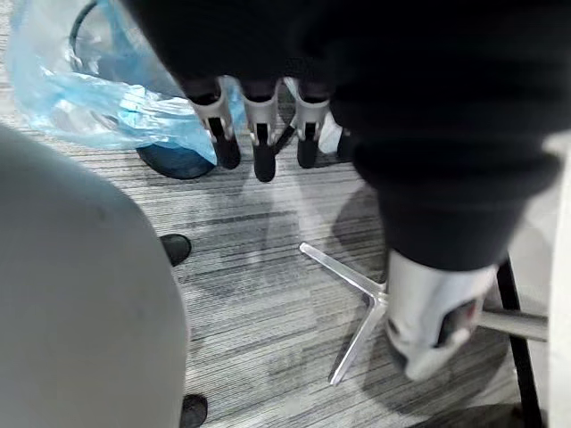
In this picture, how far from the camera is point [383, 195]? I need it in cm. 6.1 cm
what's the real distance the blue-bagged bin near [81, 85] to point [192, 270]
I need it in cm. 38.2 cm
Is point [274, 190] nearer the camera than the blue-bagged bin near [81, 85] is? Return a boolean. false
Which lies at a shorter distance from the camera: point [192, 270] or point [86, 215]? point [86, 215]
